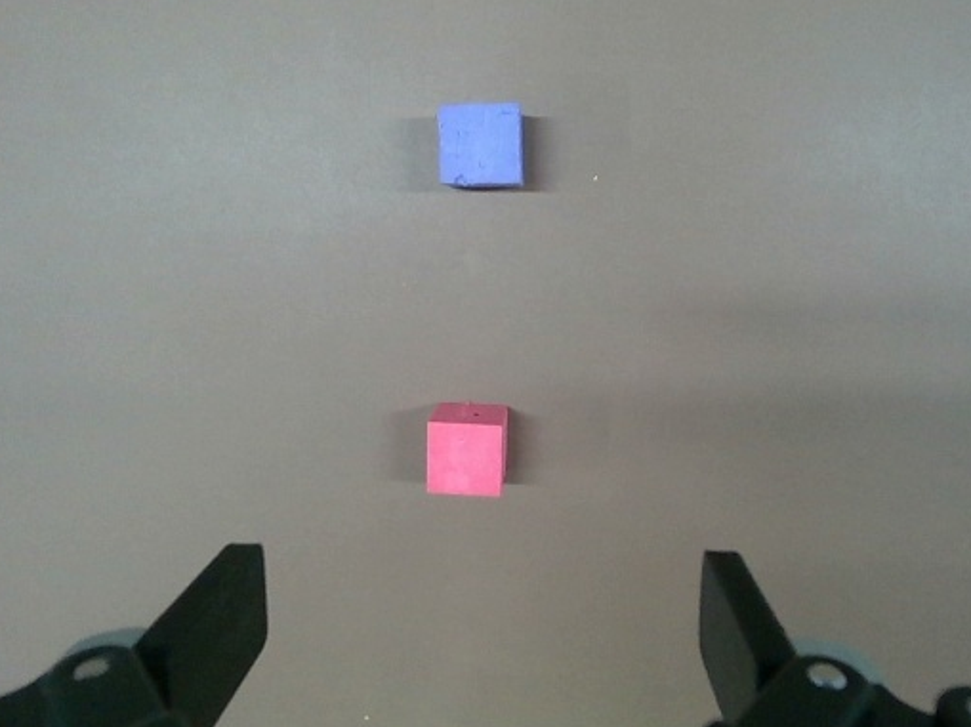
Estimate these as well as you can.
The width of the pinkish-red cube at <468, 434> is 6.1 centimetres.
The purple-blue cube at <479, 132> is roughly 6.3 centimetres across.
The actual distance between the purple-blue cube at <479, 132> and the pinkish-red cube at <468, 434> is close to 23.3 centimetres.
